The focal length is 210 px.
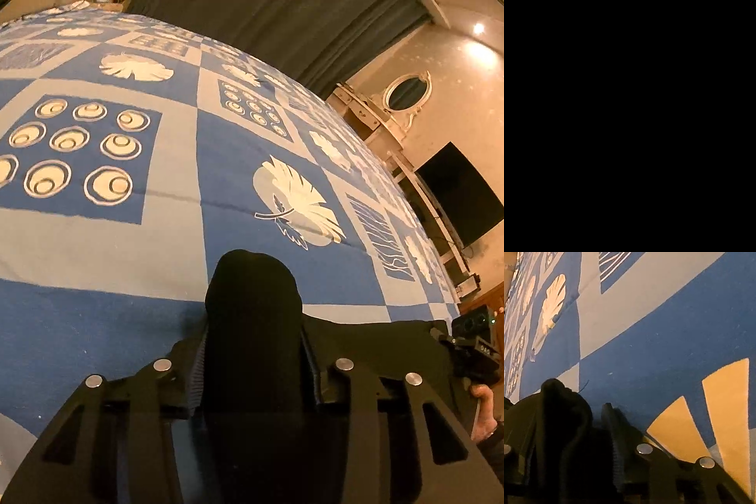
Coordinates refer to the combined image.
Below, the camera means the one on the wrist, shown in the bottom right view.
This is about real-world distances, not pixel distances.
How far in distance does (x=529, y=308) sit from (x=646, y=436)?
1.526 ft

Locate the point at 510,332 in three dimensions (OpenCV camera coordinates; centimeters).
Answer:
(-45.7, -17.3, 70.0)

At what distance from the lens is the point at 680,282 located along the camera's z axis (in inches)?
3.97

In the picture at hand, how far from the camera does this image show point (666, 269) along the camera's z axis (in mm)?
110

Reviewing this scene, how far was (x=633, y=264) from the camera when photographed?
5.38 inches

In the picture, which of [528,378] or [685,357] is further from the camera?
[528,378]

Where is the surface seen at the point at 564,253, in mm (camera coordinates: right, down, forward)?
(-103, -215, 303)

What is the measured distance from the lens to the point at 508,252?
134.6 cm

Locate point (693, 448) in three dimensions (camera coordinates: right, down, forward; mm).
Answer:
(28, 30, 84)

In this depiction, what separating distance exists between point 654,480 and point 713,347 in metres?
0.057

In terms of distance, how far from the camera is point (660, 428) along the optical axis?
0.100 m

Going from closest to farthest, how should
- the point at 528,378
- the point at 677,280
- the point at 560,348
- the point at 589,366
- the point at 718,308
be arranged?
the point at 718,308
the point at 677,280
the point at 589,366
the point at 560,348
the point at 528,378

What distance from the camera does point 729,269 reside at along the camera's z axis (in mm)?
78

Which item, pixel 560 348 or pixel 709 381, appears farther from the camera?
pixel 560 348

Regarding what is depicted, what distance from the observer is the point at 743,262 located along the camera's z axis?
72 millimetres

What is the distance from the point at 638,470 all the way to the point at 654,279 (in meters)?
0.103

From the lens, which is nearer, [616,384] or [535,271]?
[616,384]

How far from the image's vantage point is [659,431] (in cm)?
10.0

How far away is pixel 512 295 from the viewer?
1.059 meters

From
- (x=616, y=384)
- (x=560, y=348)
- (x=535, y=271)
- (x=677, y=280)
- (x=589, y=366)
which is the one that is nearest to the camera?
(x=677, y=280)

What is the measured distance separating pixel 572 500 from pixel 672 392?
0.068m

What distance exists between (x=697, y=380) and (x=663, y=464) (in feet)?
0.122
